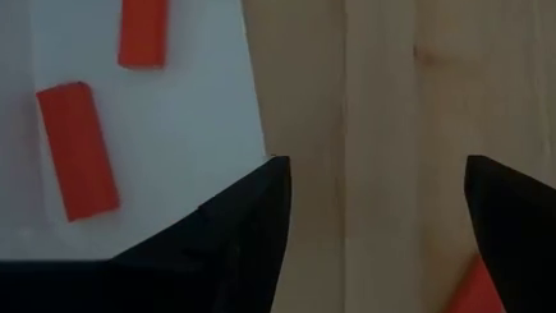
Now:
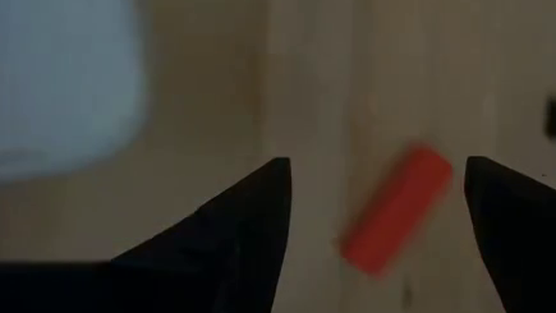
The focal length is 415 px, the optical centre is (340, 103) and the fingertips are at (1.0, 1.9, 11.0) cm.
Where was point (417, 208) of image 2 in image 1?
[489, 310]
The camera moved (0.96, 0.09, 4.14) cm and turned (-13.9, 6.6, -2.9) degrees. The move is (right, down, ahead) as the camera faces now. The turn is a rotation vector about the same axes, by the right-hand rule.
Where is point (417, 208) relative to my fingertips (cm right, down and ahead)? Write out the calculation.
Match in image 1: (489, 310)
Lens distortion: small, but the parallax is too slight for a reliable depth
Estimated depth ~ 24.7 cm
Right of the camera = (x - centre x) * depth / focal length = (417 - 340) * 24.7 / 415 = 4.6 cm
Down from the camera = (y - centre y) * depth / focal length = (208 - 103) * 24.7 / 415 = 6.2 cm
From the fingertips = (right, down, depth) - fingertips = (4.6, 6.2, 24.7) - (1.0, 1.9, 11.0) = (3.6, 4.3, 13.7) cm
Between the fingers? no
